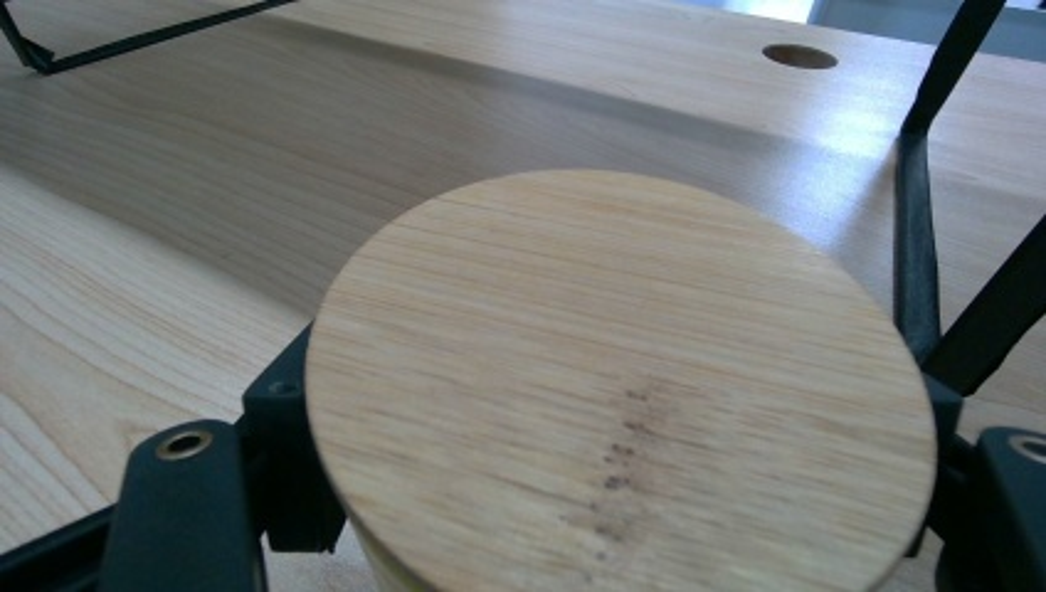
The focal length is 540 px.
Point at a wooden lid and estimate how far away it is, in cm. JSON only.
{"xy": [617, 395], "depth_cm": 6.3}
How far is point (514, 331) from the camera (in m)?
0.070
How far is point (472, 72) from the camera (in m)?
0.333
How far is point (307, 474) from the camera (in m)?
0.078
